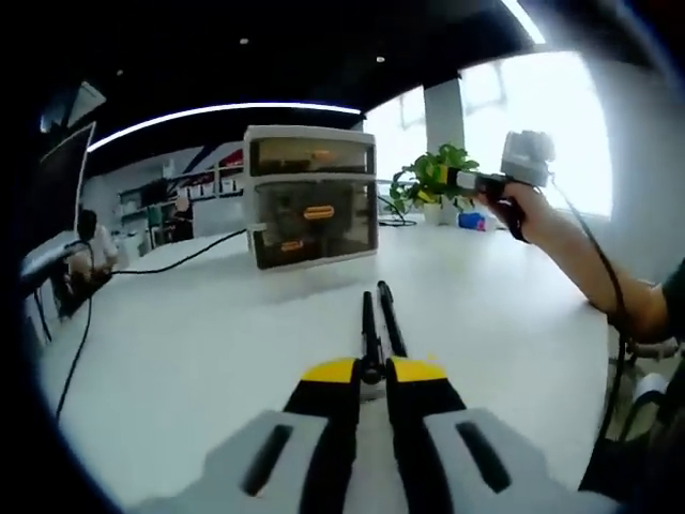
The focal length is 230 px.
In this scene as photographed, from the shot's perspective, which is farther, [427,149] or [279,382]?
[427,149]

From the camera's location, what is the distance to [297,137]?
0.981 ft

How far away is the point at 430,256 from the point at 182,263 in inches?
21.70

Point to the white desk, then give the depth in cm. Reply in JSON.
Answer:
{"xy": [193, 343], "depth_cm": 14.6}

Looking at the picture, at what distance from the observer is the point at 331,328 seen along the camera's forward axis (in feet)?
0.62

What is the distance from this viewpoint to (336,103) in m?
3.42

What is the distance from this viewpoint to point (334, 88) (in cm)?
286.6

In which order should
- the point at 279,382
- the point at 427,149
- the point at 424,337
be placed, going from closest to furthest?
the point at 279,382 < the point at 424,337 < the point at 427,149

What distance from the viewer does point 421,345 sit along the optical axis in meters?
0.16

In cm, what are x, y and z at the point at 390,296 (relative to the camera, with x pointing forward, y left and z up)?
(22.9, -2.5, -3.2)

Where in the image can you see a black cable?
[184,260]

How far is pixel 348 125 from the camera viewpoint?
4.39 metres

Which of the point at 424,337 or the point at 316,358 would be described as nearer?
the point at 316,358

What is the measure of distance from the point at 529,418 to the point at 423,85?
11.788ft

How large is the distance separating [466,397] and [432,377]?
0.144ft

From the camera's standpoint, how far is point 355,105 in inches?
138.89

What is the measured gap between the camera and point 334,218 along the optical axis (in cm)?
37.2

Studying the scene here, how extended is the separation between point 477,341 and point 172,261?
2.097ft

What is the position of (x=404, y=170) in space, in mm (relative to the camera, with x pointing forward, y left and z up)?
(966, -176, 434)
